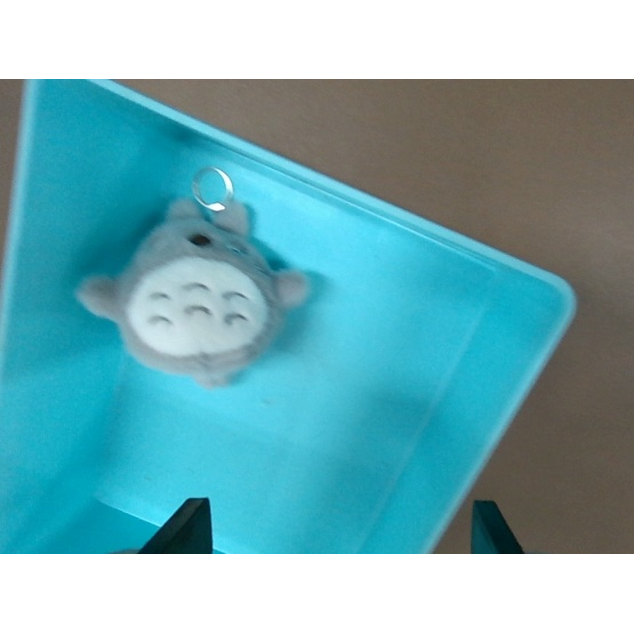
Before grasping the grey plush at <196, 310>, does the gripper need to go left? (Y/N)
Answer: Y
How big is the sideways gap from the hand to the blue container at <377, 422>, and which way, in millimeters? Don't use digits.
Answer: Sixteen millimetres to the right
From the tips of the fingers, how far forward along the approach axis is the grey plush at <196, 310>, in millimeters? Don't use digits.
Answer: Seventy-eight millimetres
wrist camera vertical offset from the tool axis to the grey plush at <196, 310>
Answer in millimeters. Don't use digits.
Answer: Eighty-one millimetres up
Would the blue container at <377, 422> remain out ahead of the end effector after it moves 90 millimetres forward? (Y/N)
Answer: Y
